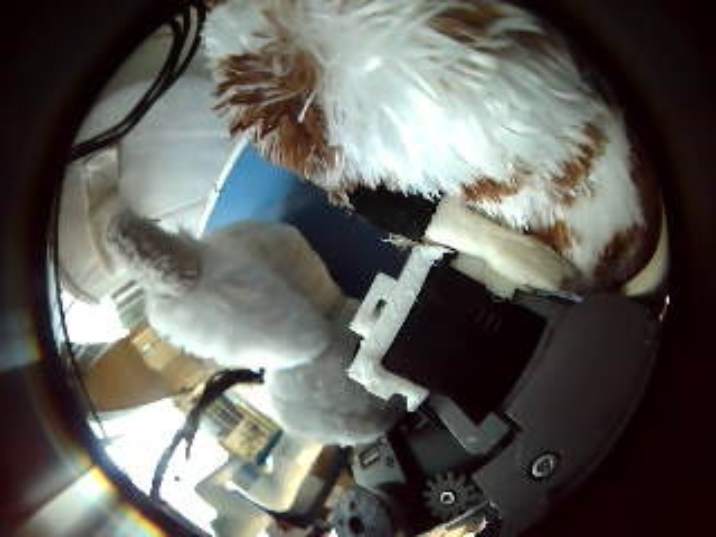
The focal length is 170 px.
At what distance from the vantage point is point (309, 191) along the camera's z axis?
89 mm

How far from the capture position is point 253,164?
0.09m
